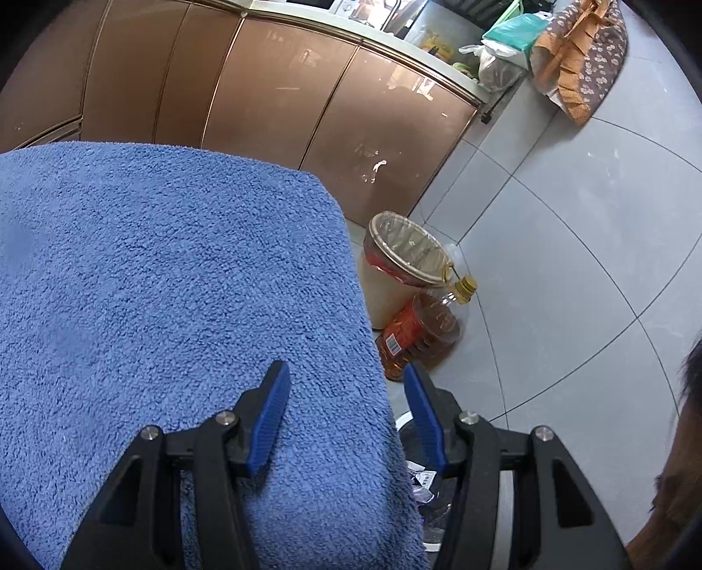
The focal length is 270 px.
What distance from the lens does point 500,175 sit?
0.656 m

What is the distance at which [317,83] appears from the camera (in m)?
0.688

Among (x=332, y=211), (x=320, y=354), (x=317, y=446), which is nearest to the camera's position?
(x=317, y=446)

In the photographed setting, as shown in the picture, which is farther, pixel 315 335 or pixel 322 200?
pixel 322 200

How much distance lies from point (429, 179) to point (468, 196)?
0.205 meters

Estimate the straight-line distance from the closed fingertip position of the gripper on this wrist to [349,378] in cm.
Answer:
1.0

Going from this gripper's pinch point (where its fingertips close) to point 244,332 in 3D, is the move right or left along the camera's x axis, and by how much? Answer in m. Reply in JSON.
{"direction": "left", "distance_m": 0.050}

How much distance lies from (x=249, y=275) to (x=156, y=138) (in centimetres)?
84.5

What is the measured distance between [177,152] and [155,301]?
178 millimetres

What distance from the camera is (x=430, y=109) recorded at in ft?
2.307

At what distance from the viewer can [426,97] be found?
677mm

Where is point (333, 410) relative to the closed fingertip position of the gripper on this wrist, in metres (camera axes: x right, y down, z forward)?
(-0.006, 0.020, -0.011)

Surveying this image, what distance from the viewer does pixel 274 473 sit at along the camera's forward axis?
0.090 meters

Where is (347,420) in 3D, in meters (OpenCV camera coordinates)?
(0.001, 0.060, 0.119)

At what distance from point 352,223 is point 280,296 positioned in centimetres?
95.7

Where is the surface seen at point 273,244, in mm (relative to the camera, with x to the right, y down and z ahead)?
(-49, -35, 176)

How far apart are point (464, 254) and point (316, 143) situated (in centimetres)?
63.5

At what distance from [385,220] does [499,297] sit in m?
0.387

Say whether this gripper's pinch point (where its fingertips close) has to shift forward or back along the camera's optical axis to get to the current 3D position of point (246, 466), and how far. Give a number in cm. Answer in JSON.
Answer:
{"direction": "back", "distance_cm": 7.0}

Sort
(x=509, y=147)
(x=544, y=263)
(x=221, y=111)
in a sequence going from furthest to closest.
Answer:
1. (x=221, y=111)
2. (x=509, y=147)
3. (x=544, y=263)

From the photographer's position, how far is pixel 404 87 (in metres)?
0.665

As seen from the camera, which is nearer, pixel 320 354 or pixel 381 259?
pixel 320 354

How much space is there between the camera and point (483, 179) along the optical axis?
0.681 meters

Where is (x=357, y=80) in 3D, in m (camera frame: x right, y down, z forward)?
(0.037, -0.704, 0.670)

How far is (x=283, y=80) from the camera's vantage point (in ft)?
2.247

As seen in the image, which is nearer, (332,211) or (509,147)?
(332,211)

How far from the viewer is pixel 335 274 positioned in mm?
183
